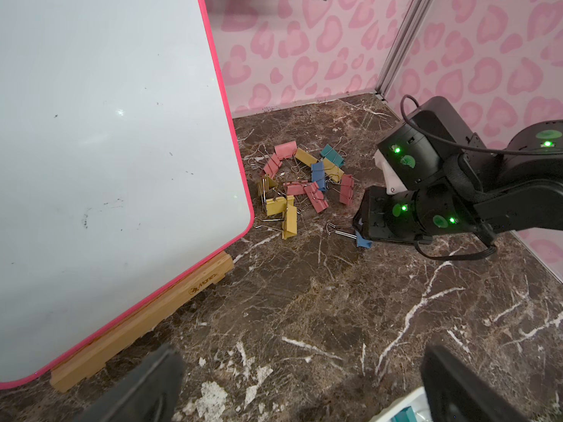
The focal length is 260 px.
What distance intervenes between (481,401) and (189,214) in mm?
280

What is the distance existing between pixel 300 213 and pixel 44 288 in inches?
12.99

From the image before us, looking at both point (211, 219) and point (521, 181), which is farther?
point (211, 219)

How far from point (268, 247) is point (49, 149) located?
27.5 centimetres

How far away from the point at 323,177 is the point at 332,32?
0.329 meters

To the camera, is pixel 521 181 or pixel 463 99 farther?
pixel 463 99

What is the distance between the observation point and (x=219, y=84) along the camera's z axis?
0.264 metres

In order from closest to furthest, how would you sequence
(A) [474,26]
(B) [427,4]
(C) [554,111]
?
(C) [554,111] < (A) [474,26] < (B) [427,4]

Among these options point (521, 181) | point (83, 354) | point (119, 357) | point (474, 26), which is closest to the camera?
point (521, 181)

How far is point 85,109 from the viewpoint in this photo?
20.8 centimetres

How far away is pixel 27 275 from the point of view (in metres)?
0.221

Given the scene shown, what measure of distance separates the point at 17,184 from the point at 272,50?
0.483 metres

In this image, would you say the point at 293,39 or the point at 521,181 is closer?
the point at 521,181

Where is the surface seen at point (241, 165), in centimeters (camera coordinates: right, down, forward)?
(-4.7, -5.1, 31.5)

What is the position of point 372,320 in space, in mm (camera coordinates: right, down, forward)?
(136, 153, 370)

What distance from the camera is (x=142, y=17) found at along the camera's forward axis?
0.688 ft

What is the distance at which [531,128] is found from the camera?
20.3cm

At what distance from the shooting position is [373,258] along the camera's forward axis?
0.429 meters

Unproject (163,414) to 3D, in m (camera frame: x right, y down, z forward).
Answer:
(-0.037, 0.061, 0.086)

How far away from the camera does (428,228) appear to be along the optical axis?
0.255 metres

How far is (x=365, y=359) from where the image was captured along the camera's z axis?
13.40 inches

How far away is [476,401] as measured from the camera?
67 millimetres

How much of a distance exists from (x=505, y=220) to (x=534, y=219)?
1.9 centimetres
